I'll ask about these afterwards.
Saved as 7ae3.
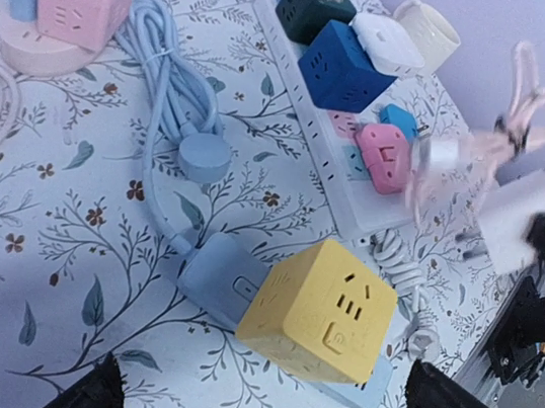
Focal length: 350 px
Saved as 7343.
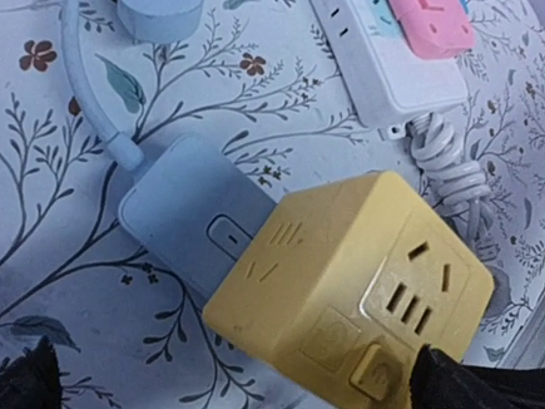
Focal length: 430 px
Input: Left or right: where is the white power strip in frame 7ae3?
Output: right
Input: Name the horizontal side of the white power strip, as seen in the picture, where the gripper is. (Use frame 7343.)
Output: left
